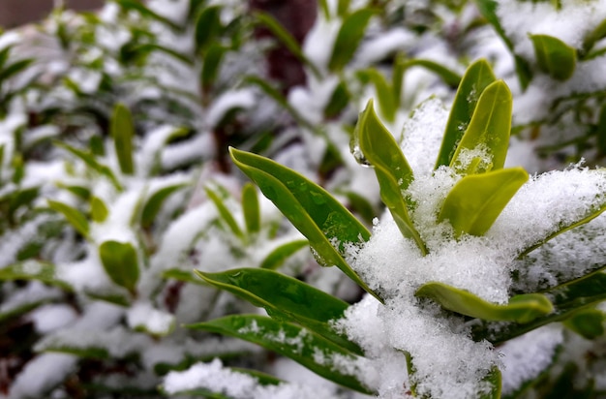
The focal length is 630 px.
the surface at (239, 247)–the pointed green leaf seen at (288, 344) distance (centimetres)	6.0
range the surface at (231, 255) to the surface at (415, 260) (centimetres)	9.1
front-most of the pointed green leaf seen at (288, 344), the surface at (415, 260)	surface at (415, 260)
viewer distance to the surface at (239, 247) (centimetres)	21.1
